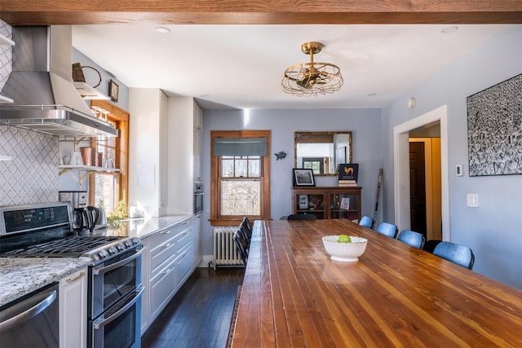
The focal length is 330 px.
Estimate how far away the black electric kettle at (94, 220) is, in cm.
264.9
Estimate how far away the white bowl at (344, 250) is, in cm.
186.1
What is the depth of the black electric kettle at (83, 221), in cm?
248.5
